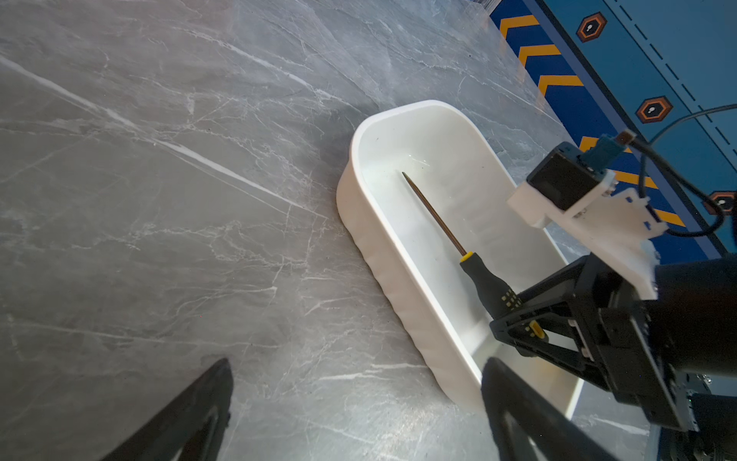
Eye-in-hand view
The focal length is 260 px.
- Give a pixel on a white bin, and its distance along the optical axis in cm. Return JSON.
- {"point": [382, 256], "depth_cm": 19.0}
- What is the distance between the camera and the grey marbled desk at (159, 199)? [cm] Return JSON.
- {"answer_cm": 17.5}
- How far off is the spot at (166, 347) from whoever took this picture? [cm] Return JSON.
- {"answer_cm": 15.0}
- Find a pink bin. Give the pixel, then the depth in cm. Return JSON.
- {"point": null, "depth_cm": null}
